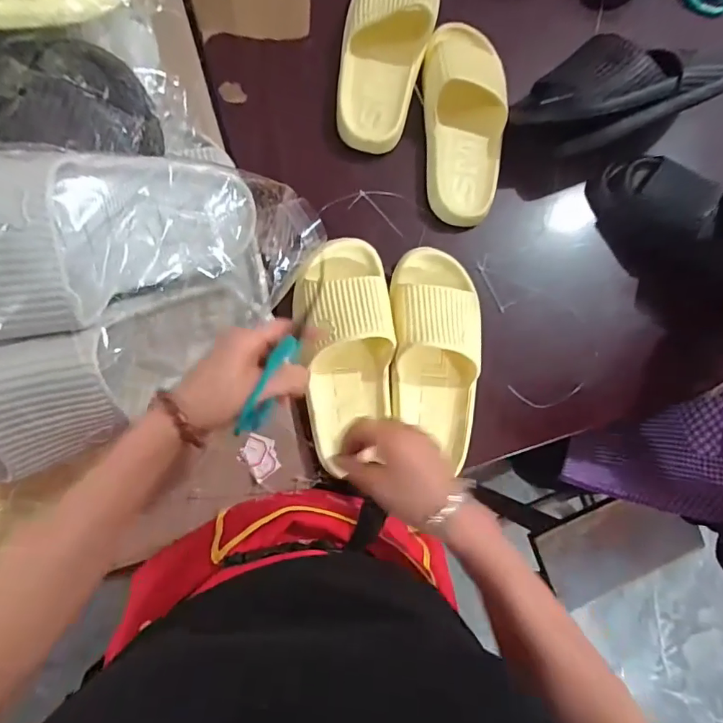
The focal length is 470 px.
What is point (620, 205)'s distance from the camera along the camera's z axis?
609mm

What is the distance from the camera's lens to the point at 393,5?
0.546 meters

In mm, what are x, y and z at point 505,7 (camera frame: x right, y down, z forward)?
(270, -663, 876)

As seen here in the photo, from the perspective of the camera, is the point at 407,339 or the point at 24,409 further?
the point at 407,339

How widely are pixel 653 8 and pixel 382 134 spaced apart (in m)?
0.492

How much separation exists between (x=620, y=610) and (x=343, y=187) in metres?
1.404

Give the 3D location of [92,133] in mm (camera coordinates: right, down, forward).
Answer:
(-201, -171, 351)

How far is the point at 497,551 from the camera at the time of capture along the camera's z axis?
0.325 metres

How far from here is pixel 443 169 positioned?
0.568 metres

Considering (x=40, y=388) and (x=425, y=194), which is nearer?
(x=40, y=388)

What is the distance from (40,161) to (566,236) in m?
0.582

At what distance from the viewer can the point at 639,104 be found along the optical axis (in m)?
0.542

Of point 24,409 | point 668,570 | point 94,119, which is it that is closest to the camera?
point 24,409

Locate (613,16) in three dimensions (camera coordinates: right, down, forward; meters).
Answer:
(0.383, -0.524, 0.711)

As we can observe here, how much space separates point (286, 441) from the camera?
51.8 cm

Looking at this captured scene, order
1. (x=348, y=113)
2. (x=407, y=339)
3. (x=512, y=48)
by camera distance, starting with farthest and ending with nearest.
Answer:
1. (x=512, y=48)
2. (x=348, y=113)
3. (x=407, y=339)

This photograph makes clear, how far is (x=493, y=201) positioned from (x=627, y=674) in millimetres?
1401

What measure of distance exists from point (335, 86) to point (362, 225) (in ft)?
0.573

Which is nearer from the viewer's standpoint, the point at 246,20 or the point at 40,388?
the point at 40,388

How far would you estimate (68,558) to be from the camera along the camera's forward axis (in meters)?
0.281

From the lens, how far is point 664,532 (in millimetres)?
898

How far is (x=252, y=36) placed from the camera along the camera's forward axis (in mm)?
571

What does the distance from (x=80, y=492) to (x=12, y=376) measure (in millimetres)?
88
